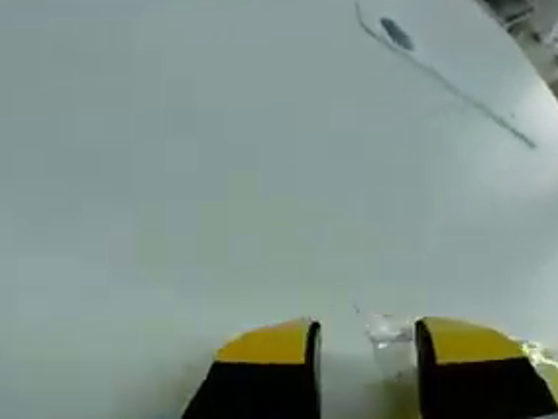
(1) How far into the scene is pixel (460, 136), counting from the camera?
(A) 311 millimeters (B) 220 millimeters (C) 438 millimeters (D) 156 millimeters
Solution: A
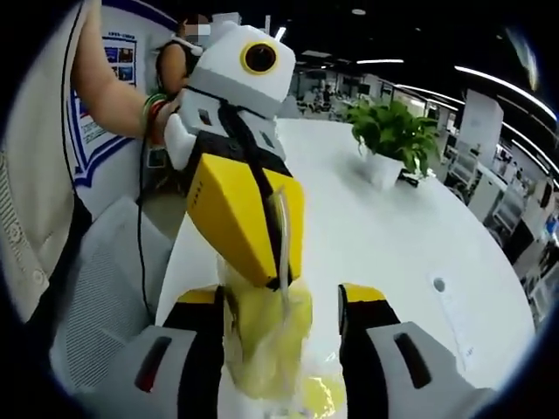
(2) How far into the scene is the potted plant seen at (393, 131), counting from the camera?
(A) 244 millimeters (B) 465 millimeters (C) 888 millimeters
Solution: B
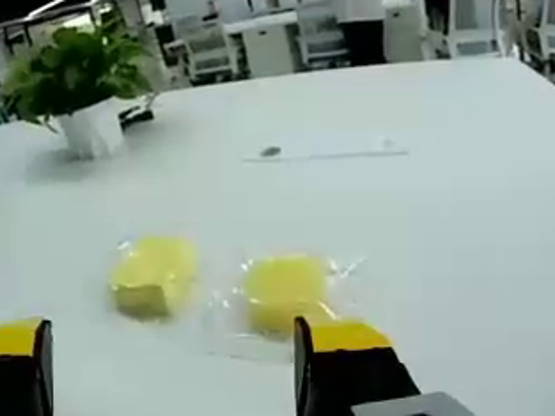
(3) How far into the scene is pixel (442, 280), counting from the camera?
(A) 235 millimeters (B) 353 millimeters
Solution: B
